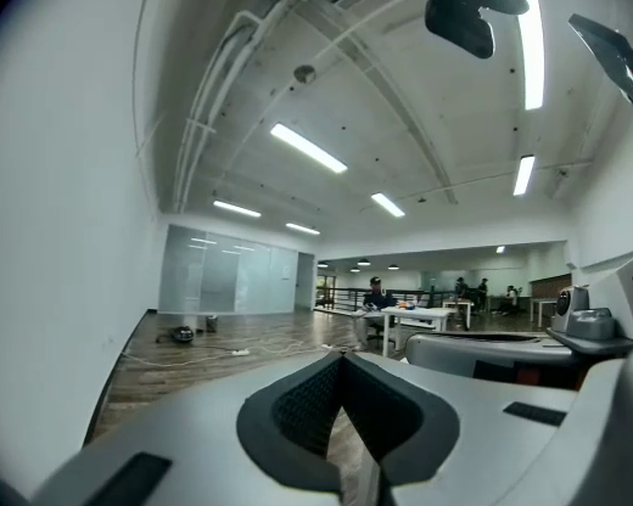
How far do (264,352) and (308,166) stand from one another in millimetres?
3659

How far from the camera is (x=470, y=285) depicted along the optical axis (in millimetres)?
4737

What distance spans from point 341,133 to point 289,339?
3.794 meters

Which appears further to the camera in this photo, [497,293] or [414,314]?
[497,293]

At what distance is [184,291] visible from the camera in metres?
4.318

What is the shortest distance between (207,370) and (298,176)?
4.112 m

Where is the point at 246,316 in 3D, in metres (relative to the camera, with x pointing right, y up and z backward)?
(-1.980, -1.758, -4.883)

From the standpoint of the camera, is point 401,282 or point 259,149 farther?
point 401,282

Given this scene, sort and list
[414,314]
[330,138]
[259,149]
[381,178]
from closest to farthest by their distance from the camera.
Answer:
[414,314]
[330,138]
[259,149]
[381,178]

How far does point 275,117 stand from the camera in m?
2.604

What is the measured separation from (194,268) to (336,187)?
4.319 metres

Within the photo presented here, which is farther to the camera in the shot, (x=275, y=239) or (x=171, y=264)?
(x=275, y=239)

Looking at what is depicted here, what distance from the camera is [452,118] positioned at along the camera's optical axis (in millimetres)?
1884

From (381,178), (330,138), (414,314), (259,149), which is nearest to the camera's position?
(414,314)

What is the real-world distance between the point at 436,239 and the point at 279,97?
4.621m

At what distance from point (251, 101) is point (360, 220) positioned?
4709mm

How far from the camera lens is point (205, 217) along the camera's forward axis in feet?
16.033

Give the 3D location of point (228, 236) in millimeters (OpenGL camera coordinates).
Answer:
(-2624, 499, -5300)

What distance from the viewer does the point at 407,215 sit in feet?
16.269

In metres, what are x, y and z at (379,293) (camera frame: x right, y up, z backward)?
(1.055, -0.692, -2.944)

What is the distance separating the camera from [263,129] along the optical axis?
2.886 meters

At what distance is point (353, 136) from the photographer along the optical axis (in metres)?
2.853

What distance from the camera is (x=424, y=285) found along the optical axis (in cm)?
577.9
